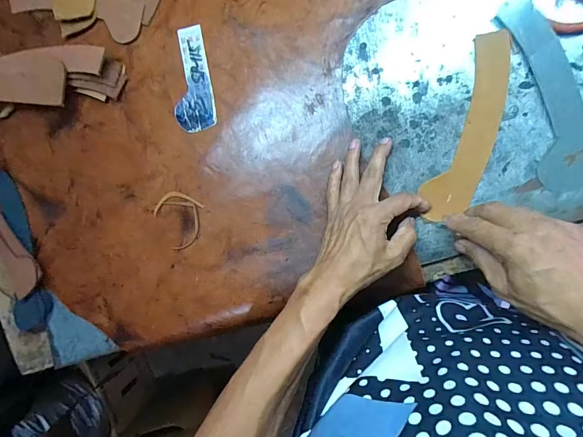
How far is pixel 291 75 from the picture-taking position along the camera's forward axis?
421 millimetres

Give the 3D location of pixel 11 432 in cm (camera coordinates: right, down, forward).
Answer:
(-78.1, 59.7, 100.0)

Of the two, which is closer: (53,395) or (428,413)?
(428,413)

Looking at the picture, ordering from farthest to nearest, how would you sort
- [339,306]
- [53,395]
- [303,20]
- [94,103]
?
[53,395] → [94,103] → [303,20] → [339,306]

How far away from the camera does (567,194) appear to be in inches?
14.24

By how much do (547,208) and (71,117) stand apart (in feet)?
1.888

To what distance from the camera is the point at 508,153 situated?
0.376m

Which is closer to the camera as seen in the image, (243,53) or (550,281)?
(550,281)

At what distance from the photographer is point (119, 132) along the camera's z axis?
0.465 meters

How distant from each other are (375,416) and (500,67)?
1.154 ft

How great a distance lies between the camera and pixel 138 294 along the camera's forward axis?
1.546 feet

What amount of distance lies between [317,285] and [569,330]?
0.203 metres

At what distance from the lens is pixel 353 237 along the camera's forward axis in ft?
1.161

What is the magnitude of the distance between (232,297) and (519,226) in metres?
0.311

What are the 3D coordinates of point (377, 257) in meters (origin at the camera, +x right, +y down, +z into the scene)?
(0.083, 0.038, 0.348)

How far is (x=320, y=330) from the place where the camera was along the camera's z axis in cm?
33.5

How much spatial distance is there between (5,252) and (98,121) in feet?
0.746

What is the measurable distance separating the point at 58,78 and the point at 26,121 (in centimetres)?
9.1

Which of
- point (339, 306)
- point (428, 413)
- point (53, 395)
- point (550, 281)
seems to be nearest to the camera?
point (428, 413)

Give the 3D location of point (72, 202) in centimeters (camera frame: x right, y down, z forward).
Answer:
(-29.5, -2.2, 48.5)

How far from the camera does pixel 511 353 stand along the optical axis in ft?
0.880

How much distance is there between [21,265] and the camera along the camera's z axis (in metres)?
0.489

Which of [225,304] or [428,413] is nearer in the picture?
[428,413]
